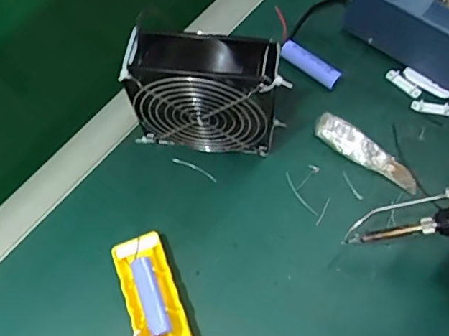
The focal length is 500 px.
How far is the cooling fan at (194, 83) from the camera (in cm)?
44.0
